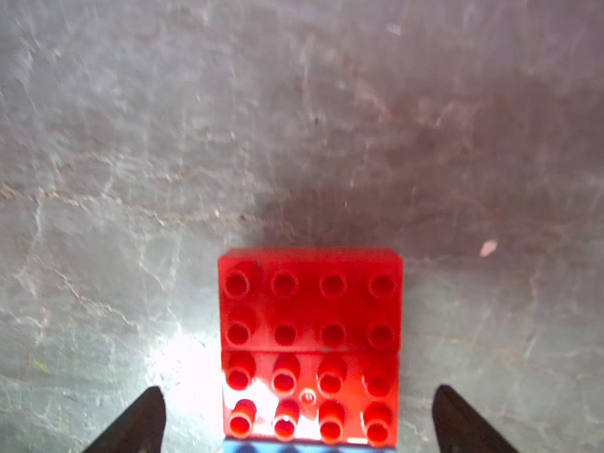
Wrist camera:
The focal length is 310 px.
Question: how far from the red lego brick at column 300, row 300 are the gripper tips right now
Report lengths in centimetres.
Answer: 3.0cm

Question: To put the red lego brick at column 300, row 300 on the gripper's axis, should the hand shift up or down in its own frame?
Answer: up

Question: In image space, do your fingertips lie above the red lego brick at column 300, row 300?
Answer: no

